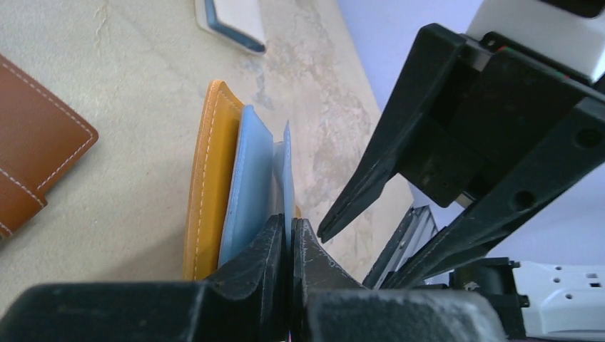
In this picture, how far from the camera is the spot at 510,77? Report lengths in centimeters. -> 14
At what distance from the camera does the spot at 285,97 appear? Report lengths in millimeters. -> 366
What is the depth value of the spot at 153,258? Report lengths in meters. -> 0.19
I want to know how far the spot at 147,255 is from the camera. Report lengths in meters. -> 0.19
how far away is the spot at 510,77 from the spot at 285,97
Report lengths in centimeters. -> 26
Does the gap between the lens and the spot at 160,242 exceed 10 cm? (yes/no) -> yes
